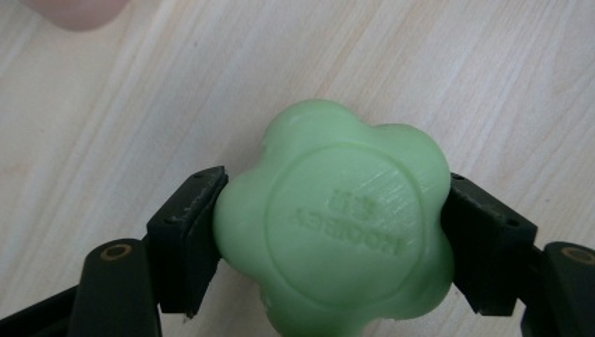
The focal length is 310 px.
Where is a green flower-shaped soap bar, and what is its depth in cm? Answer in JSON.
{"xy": [329, 232], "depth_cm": 7.2}
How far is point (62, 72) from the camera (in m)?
0.122
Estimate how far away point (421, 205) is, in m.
0.075
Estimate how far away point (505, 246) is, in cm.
6.7
